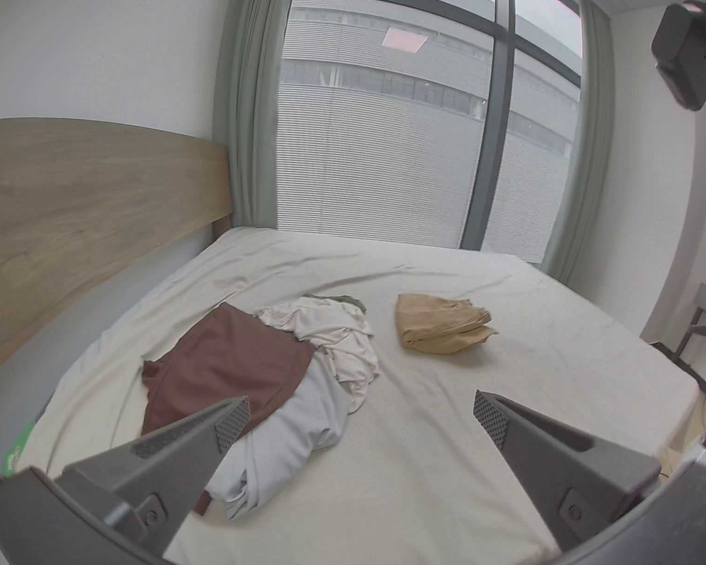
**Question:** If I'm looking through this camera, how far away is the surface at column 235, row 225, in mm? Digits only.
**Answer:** 1307

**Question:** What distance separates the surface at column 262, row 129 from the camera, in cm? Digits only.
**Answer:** 107.2

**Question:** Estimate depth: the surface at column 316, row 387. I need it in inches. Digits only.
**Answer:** 15.3

